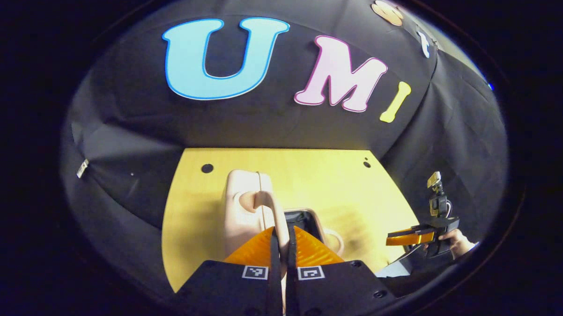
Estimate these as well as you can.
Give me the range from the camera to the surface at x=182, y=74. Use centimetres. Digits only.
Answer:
27.5
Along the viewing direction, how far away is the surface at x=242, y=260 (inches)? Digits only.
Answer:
3.0
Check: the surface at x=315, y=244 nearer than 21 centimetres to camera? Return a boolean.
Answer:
true
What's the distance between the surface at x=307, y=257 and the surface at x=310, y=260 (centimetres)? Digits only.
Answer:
0.5
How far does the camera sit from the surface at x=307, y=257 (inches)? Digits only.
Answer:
3.2
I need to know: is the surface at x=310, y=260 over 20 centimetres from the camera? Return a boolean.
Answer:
false
